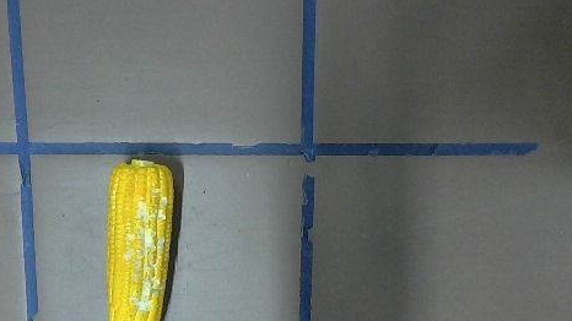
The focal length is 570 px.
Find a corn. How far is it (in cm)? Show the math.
Position in the image: (140, 185)
Opposite edges: (107, 266), (167, 270)
Apparent size = √((167 − 107)² + (270 − 266)²) = 60 px
Physical size ≈ 4.8 cm
Distance = focal length × physical size / apparent size = 570 × 4.8 / 60 = 45.6 cm
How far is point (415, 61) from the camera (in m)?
0.453
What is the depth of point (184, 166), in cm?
47.7
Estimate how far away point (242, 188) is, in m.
0.478
